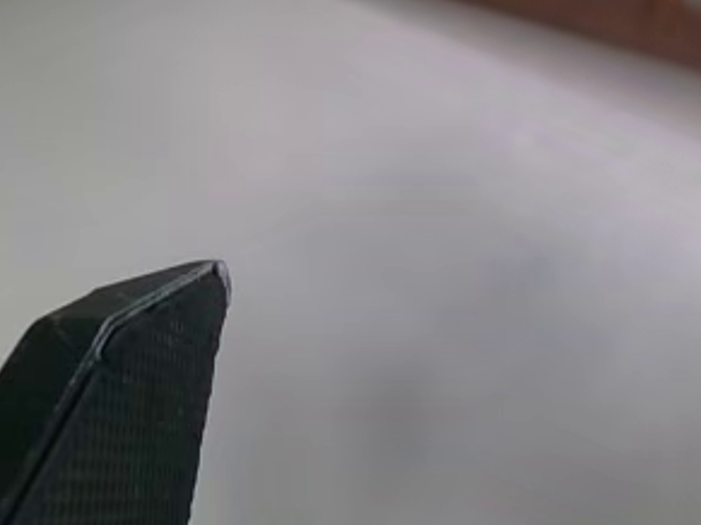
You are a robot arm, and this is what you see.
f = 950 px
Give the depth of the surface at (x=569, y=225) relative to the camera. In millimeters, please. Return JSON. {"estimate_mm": 186}
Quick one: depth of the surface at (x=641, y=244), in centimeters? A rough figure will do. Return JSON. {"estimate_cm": 18}
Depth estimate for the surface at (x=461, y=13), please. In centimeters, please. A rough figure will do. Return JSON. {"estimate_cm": 23}
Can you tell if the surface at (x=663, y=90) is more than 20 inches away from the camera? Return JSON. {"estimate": false}
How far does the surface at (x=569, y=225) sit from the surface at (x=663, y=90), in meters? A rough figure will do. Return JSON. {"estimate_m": 0.05}
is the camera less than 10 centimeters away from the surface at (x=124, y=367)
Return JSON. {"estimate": true}
